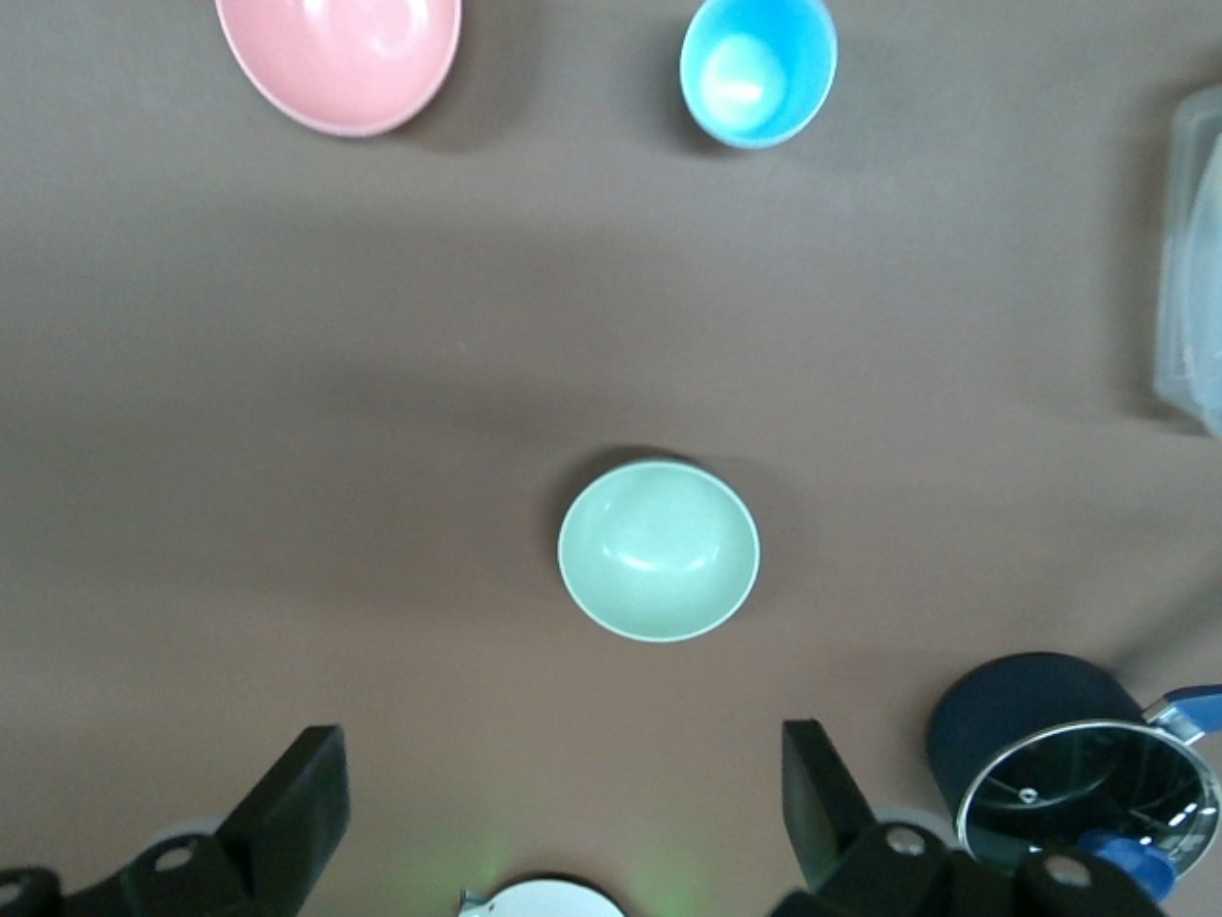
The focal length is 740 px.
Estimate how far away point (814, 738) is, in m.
0.136
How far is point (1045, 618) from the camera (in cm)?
54.7
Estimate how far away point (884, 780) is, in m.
0.611
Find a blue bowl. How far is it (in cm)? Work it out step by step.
Pixel: (757, 62)
Endpoints: (680, 74), (833, 74)
Span in the image = 833 - 680 = 153 px
Physical span: about 8.2 cm
Distance from the camera = focal length * physical span / span in the image = 740 * 8.2 / 153 = 39.7 cm
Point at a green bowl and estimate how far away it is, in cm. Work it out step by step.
Pixel: (659, 543)
Endpoints: (558, 551), (758, 551)
Span in the image = 758 - 558 = 200 px
Physical span: about 14.1 cm
Distance from the camera = focal length * physical span / span in the image = 740 * 14.1 / 200 = 52.2 cm
